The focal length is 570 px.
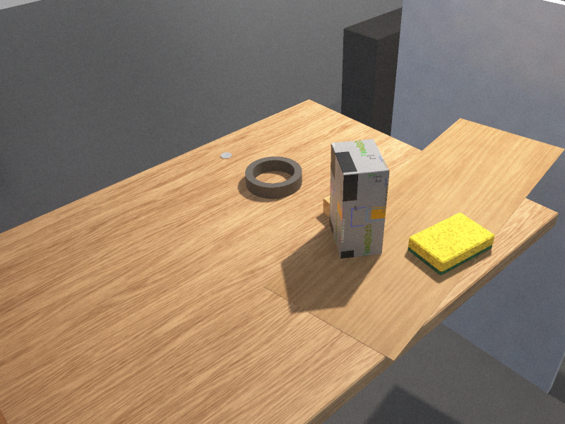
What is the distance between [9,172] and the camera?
2.58 meters

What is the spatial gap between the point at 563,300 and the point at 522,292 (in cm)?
11.1

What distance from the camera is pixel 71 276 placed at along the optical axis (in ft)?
2.78

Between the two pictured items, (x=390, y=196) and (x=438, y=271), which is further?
(x=390, y=196)

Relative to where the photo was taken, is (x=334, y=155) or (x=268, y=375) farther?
(x=334, y=155)

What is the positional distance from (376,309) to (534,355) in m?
0.99

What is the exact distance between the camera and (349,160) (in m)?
0.79

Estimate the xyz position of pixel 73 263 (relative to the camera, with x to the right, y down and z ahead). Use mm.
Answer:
(-322, 79, 871)

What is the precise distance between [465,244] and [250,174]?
1.274ft

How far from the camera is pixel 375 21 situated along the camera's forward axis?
82.76 inches

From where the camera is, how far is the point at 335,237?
87.9 cm

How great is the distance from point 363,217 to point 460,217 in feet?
0.58

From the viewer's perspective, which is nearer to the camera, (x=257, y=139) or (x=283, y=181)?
(x=283, y=181)

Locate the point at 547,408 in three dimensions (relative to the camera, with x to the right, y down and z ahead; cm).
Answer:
(71.8, 53.1, 153.1)

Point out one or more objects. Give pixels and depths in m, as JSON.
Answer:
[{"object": "box", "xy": [358, 197], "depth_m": 0.791}, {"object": "sponge", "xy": [450, 243], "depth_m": 0.837}]

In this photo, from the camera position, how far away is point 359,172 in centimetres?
76.7

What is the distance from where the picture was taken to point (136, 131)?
9.364 ft

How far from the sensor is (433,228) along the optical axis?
0.86m
